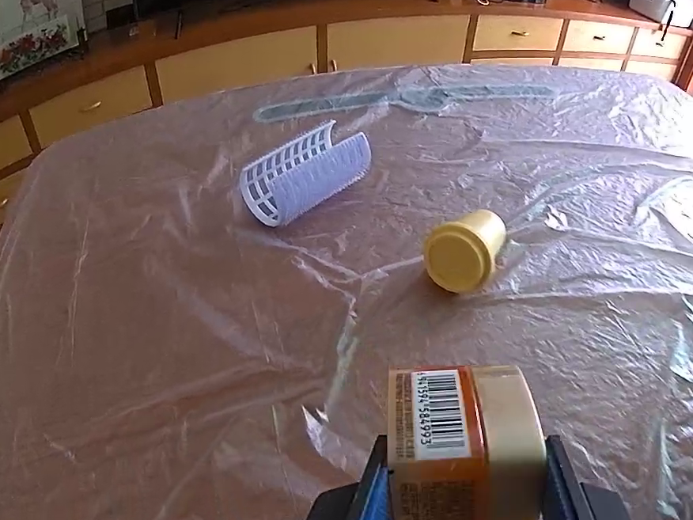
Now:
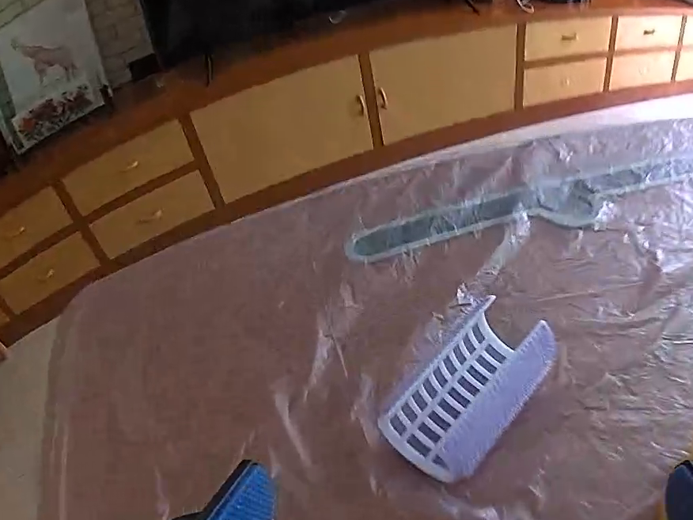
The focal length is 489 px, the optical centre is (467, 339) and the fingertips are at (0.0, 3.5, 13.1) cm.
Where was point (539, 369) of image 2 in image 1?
[357, 169]
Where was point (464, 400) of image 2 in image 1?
[294, 167]
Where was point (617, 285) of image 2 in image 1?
[442, 144]
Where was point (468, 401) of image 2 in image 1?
[297, 168]
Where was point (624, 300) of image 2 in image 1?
[444, 152]
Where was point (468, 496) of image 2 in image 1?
[290, 241]
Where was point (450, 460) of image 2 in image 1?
[278, 211]
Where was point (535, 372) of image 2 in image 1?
[354, 171]
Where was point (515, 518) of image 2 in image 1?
[319, 255]
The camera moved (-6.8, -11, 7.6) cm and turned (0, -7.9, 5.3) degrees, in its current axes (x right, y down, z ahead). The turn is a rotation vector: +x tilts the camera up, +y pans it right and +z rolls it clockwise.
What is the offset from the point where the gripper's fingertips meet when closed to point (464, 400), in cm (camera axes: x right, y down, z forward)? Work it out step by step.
In image 1: (294, 167)
Lens distortion: too large to triangulate
Estimated depth ≈ 18.1 cm
Right of the camera = (x - centre x) * depth / focal length = (464 - 467) * 18.1 / 489 = -0.1 cm
Down from the camera = (y - centre y) * depth / focal length = (400 - 339) * 18.1 / 489 = 2.3 cm
Offset = (right, down, depth) - fingertips = (-0.1, 2.3, 18.1) - (0.0, 3.5, 13.1) = (-0.1, -1.2, 5.0) cm
Between the fingers? no
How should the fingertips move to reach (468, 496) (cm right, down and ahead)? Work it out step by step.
In image 1: (290, 241)
Lens distortion: small
Without the rotation = (290, 241) rotated by (0, 7.9, -5.3) degrees = (355, 258)
Shift in y = 258 - 496 = -238 px
Pixels from centre = 258 - 339 = -81 px
Depth = (focal length * move down - pixels from centre * move ahead) / shift = (489 * (-11) - (-81) * 7.6) / (-238) = (-5379 - (-615.6)) / (-238) = -4763.4 / (-238) = 20.0 cm
Right of the camera ≈ 0.0 cm
Down from the camera ≈ 6.7 cm
Offset = (right, down, depth) - fingertips = (0.0, 6.7, 20.0) - (0.0, 3.5, 13.1) = (0.0, 3.2, 6.9) cm
Between the fingers? no
